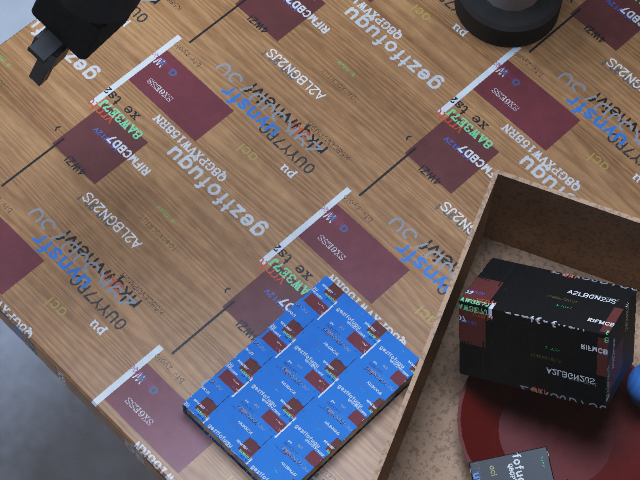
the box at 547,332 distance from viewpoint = 1.5 m.
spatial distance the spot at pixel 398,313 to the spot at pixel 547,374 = 0.2 m.
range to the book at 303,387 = 1.6 m.
